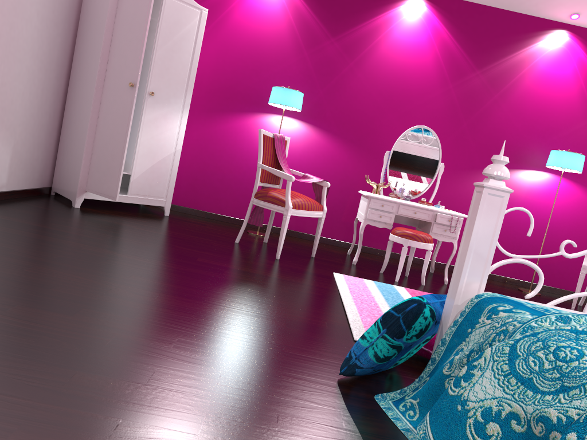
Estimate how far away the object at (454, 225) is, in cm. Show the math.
Edges: (456, 216), (452, 233)
Physical span ≈ 14.0 cm
Span in pixels = √((456 − 452)² + (233 − 216)²) = 17 px
Focal length ≈ 510 px
Distance from the camera = focal length × physical span ÷ span in pixels = 510 × 14.0 ÷ 17 = 420.0 cm
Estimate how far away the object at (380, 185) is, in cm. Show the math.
Edges: (365, 175), (391, 183)
Physical span ≈ 23.7 cm
Span in pixels = √((391 − 365)² + (183 − 175)²) = 27 px
Distance from the camera = focal length × physical span ÷ span in pixels = 510 × 23.7 ÷ 27 = 447.7 cm
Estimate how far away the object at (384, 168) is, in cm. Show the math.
Edges: (386, 151), (383, 183)
Physical span ≈ 29.0 cm
Span in pixels = √((386 − 383)² + (183 − 151)²) = 32 px
Distance from the camera = focal length × physical span ÷ span in pixels = 510 × 29.0 ÷ 32 = 462.2 cm
